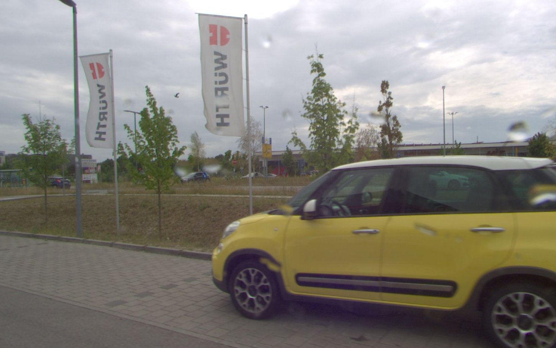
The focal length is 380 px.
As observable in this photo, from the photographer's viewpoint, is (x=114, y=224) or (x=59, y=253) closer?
(x=59, y=253)

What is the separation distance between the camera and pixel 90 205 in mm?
20714

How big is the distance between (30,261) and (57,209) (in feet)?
47.7

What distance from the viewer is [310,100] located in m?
11.0

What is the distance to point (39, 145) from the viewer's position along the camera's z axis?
55.3ft

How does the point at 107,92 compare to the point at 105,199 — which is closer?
the point at 107,92

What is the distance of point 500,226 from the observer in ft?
9.84

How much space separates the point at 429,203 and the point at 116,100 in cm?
1632

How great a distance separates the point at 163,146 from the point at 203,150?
39.3 m

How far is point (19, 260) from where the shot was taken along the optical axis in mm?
7591

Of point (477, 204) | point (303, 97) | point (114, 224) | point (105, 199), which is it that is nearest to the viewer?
point (477, 204)

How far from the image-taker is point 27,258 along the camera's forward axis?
7.79 m

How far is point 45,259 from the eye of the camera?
7682mm

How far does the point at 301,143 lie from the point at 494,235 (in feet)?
25.8

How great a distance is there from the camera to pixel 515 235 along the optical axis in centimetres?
292

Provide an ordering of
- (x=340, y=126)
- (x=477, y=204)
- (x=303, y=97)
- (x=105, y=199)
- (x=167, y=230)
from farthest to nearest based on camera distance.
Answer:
(x=105, y=199), (x=167, y=230), (x=303, y=97), (x=340, y=126), (x=477, y=204)

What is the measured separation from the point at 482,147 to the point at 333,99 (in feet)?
249

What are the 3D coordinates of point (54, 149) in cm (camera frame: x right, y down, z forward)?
(-981, -105, 1773)

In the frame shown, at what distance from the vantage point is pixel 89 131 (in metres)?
17.4

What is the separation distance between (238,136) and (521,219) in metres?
10.7

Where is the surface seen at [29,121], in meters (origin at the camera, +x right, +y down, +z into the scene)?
(-10.58, -2.17, 17.31)

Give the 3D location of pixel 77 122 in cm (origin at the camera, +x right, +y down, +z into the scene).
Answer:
(-524, -129, 1054)

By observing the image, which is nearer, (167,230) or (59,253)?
(59,253)
